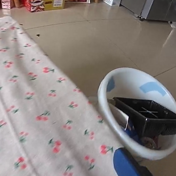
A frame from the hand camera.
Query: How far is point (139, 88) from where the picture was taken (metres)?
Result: about 0.368 meters
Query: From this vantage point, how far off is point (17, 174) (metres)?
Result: about 0.143 meters
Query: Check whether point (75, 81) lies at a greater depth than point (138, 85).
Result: yes
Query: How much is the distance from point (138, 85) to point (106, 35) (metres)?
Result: about 0.738 meters
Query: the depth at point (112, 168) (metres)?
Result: about 0.185 meters
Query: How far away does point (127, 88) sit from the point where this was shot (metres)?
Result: about 0.367 meters
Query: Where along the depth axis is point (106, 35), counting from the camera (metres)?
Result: about 1.024 meters
